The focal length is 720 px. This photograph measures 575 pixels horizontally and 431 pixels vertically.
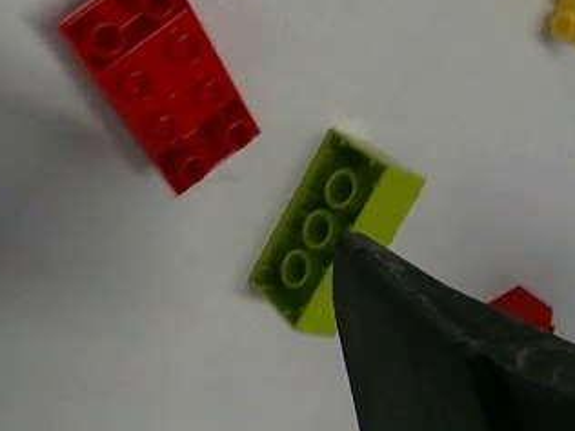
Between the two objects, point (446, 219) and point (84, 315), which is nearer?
point (84, 315)

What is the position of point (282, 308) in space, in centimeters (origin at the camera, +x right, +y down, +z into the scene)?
(-0.2, 3.2, 25.2)

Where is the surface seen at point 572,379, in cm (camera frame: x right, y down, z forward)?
(2.8, 1.6, 7.9)

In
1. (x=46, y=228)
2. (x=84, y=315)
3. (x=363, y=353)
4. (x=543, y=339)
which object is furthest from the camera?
(x=84, y=315)

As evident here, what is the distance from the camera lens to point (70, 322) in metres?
0.233

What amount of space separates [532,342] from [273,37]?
0.489 feet

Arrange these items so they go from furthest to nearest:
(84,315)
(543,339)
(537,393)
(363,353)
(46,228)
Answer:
(84,315), (46,228), (363,353), (543,339), (537,393)

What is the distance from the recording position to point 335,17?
0.754 feet

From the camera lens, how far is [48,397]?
0.244 metres

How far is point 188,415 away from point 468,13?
0.184 m

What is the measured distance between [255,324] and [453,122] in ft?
0.354

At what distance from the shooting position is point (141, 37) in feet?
0.578

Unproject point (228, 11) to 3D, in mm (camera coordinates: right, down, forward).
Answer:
(-17, -60, 208)

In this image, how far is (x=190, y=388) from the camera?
0.918 ft

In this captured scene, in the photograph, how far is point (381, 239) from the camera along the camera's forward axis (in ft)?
0.811

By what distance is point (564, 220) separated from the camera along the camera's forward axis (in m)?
0.359

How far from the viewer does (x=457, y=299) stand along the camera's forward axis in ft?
0.358

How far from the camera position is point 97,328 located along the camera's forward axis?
0.788 ft

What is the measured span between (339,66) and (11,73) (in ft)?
0.357

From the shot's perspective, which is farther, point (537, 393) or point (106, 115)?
point (106, 115)

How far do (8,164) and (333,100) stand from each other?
11.1 cm

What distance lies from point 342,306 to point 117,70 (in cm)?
8.3

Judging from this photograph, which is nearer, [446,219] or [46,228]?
[46,228]
